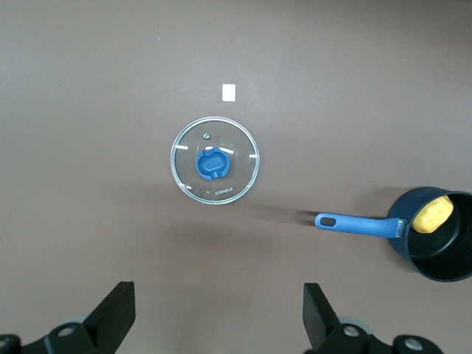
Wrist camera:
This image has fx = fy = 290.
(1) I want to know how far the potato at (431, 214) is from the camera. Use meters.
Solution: 0.527 m
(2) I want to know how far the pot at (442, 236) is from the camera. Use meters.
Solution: 0.578 m
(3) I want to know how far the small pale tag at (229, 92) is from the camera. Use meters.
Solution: 0.539 m
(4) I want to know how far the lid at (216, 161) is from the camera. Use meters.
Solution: 0.517 m
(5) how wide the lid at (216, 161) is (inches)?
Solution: 6.7 in
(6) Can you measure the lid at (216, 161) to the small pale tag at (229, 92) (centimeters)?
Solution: 13.5 cm
